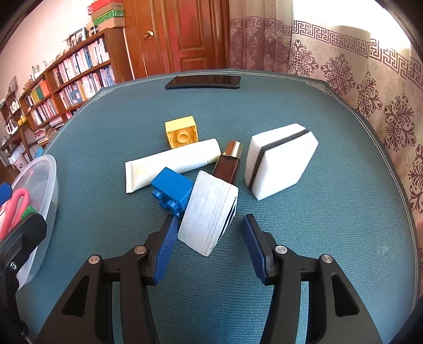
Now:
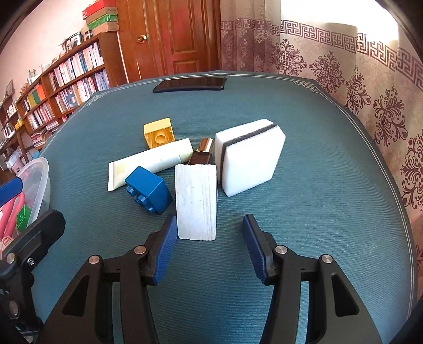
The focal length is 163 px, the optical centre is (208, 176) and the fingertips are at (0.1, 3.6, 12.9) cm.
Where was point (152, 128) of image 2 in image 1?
[175, 126]
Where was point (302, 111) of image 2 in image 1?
[318, 114]
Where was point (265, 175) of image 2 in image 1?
[293, 179]
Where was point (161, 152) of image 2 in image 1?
[187, 152]
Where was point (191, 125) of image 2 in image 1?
[210, 125]
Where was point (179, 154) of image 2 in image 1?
[207, 157]
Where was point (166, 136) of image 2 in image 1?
[189, 135]
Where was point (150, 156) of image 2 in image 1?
[172, 156]
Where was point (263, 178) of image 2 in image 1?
[291, 182]
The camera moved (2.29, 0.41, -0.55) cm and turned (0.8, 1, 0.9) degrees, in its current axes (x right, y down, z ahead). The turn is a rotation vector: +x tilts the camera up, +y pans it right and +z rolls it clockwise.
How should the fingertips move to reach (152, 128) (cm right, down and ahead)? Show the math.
Same point in image 1: (175, 126)
Lens distortion: too large to triangulate
Depth by eye ≈ 16.5 cm
Right of the camera ≈ -6.2 cm
Down from the camera ≈ -5.3 cm
Offset = (right, down, depth) - fingertips = (-6.2, -5.3, 16.5) - (0.1, 3.6, 12.9) = (-6.3, -8.9, 3.6) cm
Would closing now pinch that exact spot? no
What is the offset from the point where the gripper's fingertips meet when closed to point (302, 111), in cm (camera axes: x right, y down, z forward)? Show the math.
Same point in image 1: (318, 114)
Lens distortion: too large to triangulate
Depth by eye ≈ 23.6 cm
Right of the camera ≈ 16.6 cm
Down from the camera ≈ -11.5 cm
Offset = (right, down, depth) - fingertips = (16.6, -11.5, 23.6) - (0.1, 3.6, 12.9) = (16.5, -15.1, 10.7) cm
Would closing now pinch that exact spot? no
